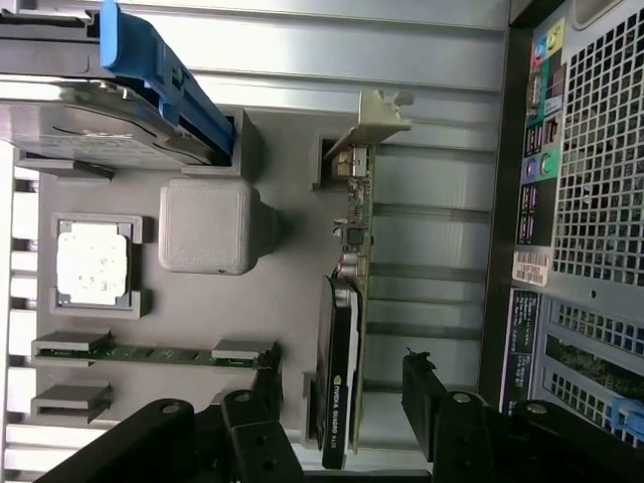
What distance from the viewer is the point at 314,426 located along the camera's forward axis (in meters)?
0.232

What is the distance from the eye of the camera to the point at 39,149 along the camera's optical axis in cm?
19.3

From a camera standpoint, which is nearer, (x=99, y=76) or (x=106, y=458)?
(x=106, y=458)

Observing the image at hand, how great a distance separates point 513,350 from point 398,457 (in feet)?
0.350

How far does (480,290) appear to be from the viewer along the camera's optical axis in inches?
10.35

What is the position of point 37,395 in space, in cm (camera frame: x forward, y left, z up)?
(24.5, 17.7, -9.4)

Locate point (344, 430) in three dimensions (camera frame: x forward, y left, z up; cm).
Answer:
(19.0, -1.1, -8.8)

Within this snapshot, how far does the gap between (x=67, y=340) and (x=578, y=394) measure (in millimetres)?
294

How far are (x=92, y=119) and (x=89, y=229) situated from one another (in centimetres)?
13.6

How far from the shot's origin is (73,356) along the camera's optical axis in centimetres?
23.5

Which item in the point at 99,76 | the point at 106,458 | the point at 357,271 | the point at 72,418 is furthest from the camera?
the point at 72,418

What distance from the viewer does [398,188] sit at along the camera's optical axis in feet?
0.859

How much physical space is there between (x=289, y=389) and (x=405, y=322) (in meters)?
0.090

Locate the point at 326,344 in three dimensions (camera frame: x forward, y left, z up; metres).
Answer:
(0.194, -0.003, -0.048)

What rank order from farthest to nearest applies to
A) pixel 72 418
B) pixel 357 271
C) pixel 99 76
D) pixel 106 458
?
pixel 72 418, pixel 357 271, pixel 99 76, pixel 106 458

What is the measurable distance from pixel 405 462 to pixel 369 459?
0.024 metres

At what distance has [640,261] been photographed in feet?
0.493

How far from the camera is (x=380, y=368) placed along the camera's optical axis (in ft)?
0.881

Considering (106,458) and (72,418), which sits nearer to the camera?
(106,458)

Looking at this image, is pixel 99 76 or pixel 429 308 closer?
pixel 99 76

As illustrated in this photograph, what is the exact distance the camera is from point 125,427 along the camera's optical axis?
0.289ft

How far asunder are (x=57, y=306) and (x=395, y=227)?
222mm

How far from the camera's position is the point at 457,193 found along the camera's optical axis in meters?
0.261
